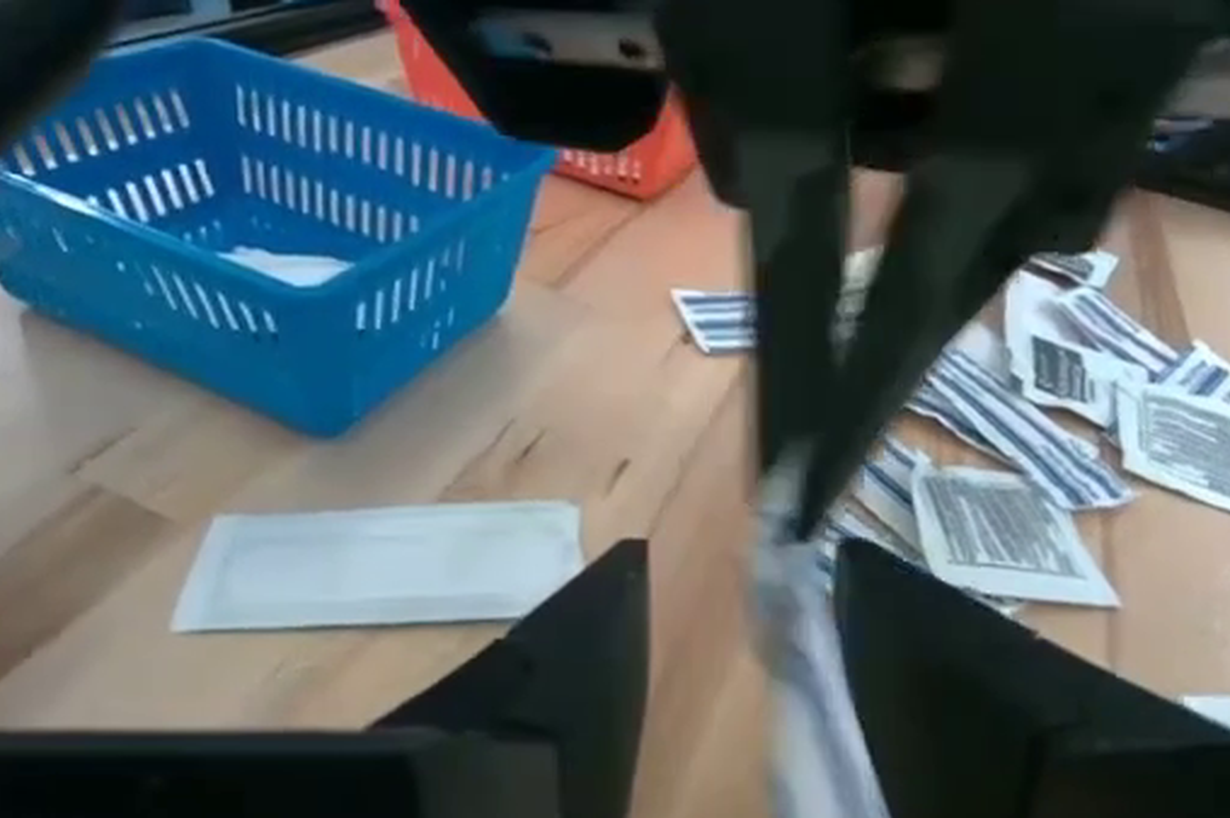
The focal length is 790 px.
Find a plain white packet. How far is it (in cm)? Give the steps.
Location: (432, 565)
Edge pixels: (190, 574), (581, 557)
Apparent size = √((581 − 190)² + (574 − 557)²) = 391 px
Physical size ≈ 9.1 cm
Distance from the camera = focal length × physical size ÷ apparent size = 790 × 9.1 ÷ 391 = 18.4 cm
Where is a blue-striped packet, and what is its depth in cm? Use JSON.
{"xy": [1206, 376], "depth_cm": 30.6}
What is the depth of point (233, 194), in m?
0.302
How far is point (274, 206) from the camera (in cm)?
30.1
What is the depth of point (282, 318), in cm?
18.1
